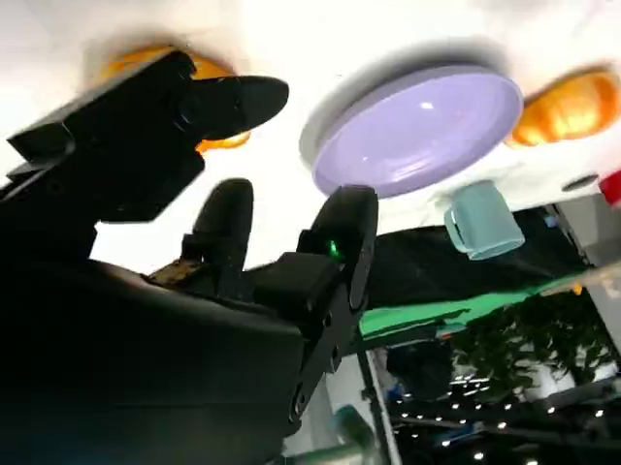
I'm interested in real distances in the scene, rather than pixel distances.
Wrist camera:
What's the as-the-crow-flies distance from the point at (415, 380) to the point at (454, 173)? 313.8cm
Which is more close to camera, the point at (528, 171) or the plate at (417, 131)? the plate at (417, 131)
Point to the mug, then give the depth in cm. (480, 223), 51.7cm
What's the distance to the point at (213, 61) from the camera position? 23.9cm
